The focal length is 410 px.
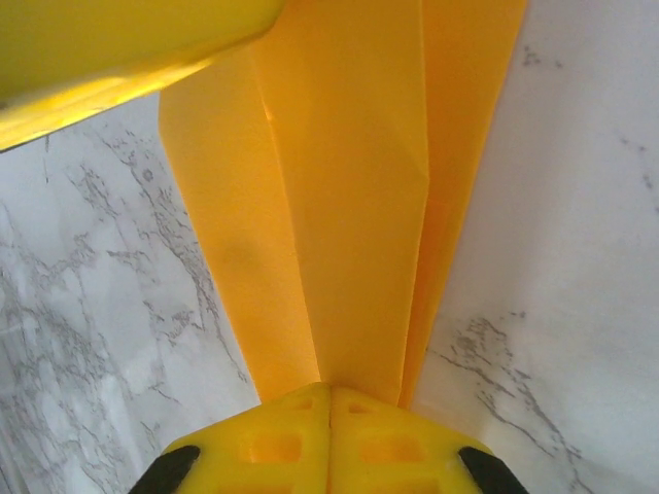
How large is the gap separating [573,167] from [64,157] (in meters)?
0.181

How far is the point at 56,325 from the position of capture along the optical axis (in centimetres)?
19.0

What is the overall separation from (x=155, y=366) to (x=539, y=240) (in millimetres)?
128

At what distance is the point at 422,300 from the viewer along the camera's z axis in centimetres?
7.8

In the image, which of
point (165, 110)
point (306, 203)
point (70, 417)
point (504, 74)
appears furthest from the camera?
point (70, 417)

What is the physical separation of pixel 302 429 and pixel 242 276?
4.8 centimetres

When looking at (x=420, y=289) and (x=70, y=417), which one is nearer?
(x=420, y=289)

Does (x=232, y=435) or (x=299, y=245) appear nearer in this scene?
(x=232, y=435)

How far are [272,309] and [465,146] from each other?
0.197 feet

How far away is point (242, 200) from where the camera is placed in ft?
0.345

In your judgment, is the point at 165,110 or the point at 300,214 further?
the point at 165,110

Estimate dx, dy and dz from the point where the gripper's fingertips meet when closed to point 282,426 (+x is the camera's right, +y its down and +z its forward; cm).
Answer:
(-0.9, -0.5, -2.2)

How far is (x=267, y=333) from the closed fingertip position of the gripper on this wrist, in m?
0.025

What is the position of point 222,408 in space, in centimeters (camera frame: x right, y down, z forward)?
(-3.2, 4.7, 12.1)

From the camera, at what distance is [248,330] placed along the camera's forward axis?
0.355ft

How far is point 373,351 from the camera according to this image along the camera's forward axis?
0.275 feet

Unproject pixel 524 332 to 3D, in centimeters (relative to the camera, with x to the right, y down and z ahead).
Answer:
(3.3, 1.4, 6.9)

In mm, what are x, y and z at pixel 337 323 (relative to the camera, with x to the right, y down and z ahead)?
(2, 16, 88)

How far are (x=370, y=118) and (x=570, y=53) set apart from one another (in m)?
0.034

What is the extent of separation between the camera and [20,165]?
195mm

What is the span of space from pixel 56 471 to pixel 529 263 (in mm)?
257

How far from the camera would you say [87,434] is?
0.183 m

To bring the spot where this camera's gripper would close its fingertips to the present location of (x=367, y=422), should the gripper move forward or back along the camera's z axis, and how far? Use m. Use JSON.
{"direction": "back", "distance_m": 0.021}

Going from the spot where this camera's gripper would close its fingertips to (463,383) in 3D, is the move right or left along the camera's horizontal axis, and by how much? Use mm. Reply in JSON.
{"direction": "right", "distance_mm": 25}

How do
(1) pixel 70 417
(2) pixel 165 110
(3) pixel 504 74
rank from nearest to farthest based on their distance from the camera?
(3) pixel 504 74
(2) pixel 165 110
(1) pixel 70 417

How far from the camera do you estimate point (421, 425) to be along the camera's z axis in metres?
0.071

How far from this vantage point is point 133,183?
0.446ft
